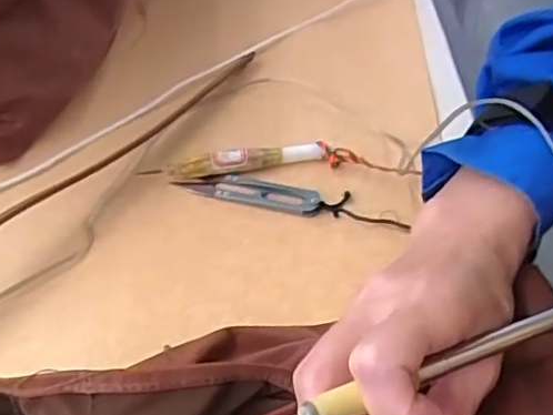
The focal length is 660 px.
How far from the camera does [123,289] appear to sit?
15.18 inches

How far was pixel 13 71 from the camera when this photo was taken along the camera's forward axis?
44.8 cm

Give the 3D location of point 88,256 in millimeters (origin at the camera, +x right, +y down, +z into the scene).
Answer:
(-117, 31, 402)

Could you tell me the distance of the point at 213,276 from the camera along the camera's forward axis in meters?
0.393

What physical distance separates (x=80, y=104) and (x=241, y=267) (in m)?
0.195

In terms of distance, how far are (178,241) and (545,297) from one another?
0.217 m

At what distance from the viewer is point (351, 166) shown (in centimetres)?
45.1

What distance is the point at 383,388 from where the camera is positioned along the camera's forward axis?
0.214 metres

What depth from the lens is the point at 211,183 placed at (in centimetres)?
44.7

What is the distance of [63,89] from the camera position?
1.580 feet

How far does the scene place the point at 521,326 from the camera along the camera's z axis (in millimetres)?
262

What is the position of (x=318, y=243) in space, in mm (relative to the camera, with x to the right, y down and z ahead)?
(26, 23, 408)

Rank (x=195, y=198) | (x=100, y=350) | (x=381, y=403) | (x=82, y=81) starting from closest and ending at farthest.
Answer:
(x=381, y=403) < (x=100, y=350) < (x=195, y=198) < (x=82, y=81)

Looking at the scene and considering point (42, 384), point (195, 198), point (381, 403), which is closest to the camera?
point (381, 403)

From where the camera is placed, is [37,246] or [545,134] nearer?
[545,134]

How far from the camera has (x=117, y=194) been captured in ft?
1.421

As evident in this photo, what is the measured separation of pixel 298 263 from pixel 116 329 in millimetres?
115

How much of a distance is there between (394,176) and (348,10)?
21.3 centimetres

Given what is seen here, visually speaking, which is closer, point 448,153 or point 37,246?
point 448,153

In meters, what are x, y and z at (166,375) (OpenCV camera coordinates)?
(-0.045, 0.069, 0.262)

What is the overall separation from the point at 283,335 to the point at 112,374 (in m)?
0.110

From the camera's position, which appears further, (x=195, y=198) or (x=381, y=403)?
(x=195, y=198)

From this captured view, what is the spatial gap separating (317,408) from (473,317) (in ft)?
0.236
